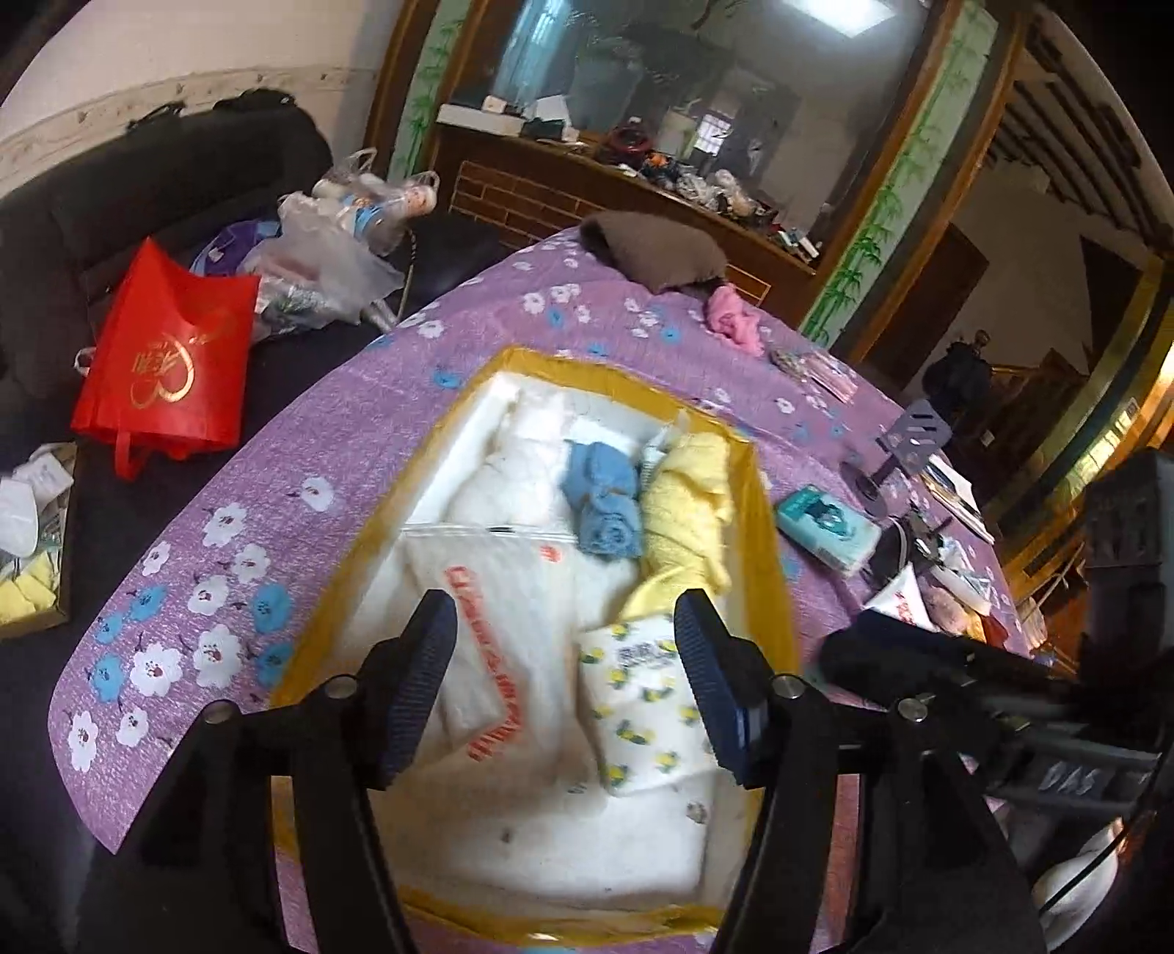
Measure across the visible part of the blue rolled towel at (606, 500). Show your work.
Actual size: about 3.6 cm
Endpoints: (568, 502), (637, 499)
Apparent size = sqrt((637 - 568)^2 + (502 - 499)^2) = 69 px
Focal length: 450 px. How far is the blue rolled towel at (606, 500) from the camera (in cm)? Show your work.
Distance = focal length * actual size / apparent size = 450 * 3.6 / 69 = 23.5 cm
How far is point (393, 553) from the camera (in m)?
0.180
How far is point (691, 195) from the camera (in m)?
0.997
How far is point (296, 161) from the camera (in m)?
0.795
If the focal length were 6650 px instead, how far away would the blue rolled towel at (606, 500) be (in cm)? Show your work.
Distance = focal length * actual size / apparent size = 6650 * 3.6 / 69 = 347.0 cm
